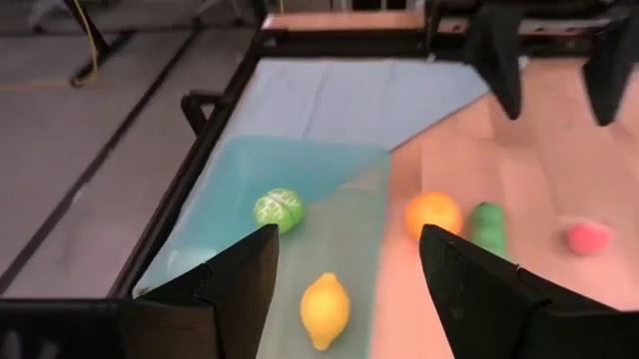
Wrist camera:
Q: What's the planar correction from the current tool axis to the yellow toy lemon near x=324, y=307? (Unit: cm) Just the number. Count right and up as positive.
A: (-0.9, -13.4)
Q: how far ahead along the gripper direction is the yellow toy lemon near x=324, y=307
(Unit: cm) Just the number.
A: 12.0
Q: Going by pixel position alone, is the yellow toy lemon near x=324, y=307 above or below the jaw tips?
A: below
